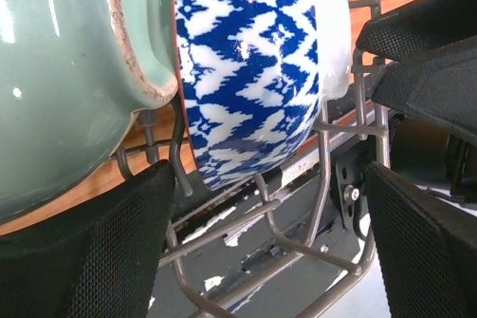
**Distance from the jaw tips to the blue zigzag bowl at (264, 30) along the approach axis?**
1.6 cm

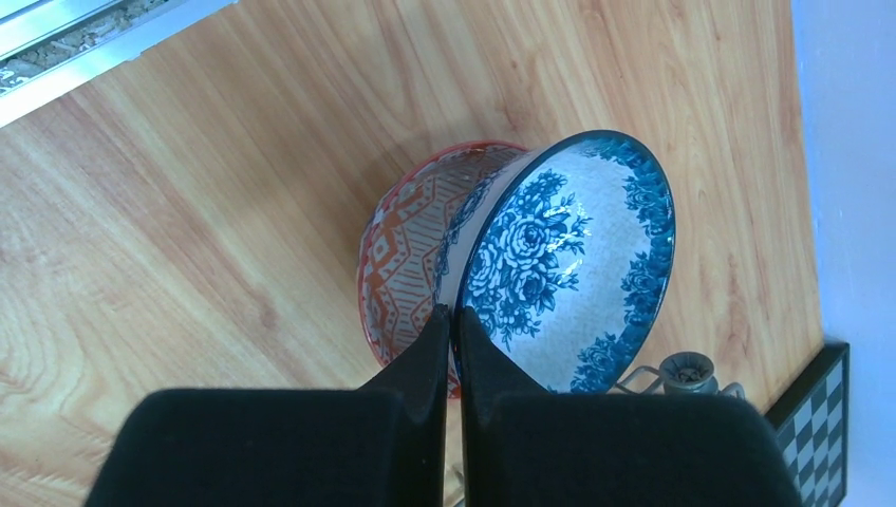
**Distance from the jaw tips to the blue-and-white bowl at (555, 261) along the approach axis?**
4.4 cm

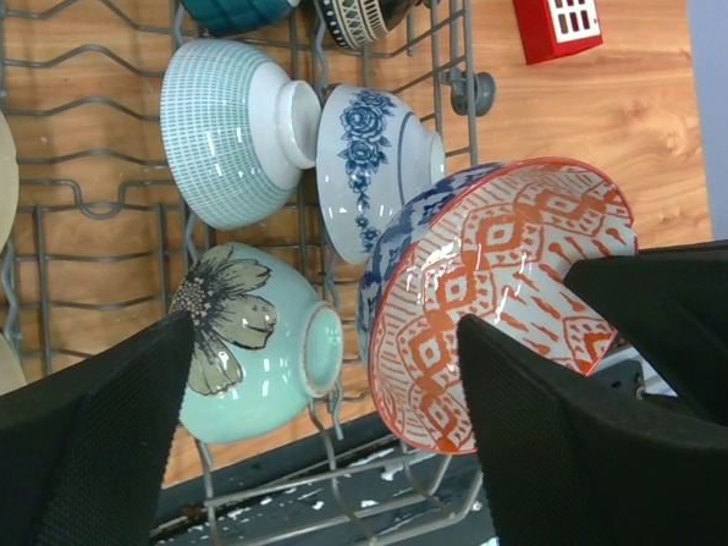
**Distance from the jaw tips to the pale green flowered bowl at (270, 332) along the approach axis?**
6.4 cm

